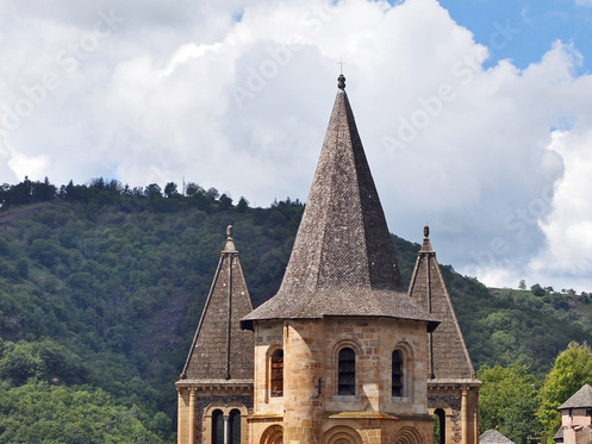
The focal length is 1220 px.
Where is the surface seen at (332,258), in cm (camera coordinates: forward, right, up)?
(3948, 120, -120)

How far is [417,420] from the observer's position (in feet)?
127

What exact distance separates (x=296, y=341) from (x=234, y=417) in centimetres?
1457

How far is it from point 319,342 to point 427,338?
3.81 metres

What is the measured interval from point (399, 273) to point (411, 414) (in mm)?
4948

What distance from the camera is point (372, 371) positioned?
38067 mm

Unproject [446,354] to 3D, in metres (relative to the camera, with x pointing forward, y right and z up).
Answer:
(52.38, 6.49, -5.71)

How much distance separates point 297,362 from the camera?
125 feet

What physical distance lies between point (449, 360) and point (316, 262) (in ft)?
48.3

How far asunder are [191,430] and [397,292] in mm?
15470

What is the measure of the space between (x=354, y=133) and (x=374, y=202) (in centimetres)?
251

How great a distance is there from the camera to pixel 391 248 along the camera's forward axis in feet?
134

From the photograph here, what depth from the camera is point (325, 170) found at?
4103 centimetres

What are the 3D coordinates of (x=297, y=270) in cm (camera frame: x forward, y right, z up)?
(4010, 4, -160)

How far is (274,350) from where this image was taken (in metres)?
39.2

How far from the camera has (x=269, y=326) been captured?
1550 inches

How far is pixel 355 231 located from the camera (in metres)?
39.8

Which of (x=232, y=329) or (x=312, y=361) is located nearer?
(x=312, y=361)

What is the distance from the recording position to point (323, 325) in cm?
3813
